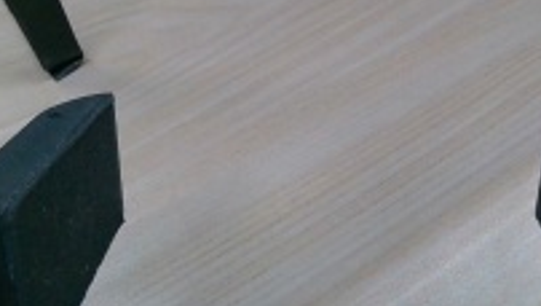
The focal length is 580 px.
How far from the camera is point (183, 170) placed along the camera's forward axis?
0.686ft

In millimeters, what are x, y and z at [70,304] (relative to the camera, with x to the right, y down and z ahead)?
(-28, 21, 86)

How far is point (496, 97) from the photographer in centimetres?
22.1

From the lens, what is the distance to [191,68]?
243mm

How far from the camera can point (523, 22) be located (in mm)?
248

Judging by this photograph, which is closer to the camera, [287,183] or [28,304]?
[28,304]

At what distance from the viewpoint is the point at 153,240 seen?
0.192 meters

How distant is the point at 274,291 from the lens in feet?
0.585

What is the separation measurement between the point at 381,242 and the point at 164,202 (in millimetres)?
73

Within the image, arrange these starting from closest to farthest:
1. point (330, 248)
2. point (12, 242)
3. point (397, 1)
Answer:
point (12, 242)
point (330, 248)
point (397, 1)

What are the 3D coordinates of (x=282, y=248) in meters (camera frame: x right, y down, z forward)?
(0.004, 0.029, 0.187)

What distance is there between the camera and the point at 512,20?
0.249 meters

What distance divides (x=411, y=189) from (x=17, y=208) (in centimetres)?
15.0

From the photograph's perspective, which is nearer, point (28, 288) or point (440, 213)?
point (28, 288)

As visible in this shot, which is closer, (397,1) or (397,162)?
(397,162)

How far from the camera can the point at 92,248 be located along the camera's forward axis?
93mm

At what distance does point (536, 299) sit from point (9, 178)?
15.1 cm

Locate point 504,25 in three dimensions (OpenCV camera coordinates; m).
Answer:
(0.103, -0.056, 0.247)

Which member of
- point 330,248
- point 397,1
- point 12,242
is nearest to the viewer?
point 12,242

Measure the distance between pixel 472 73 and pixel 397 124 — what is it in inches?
1.68

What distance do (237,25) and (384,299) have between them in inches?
5.49

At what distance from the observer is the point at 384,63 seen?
0.238m

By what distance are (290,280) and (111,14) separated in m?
0.160
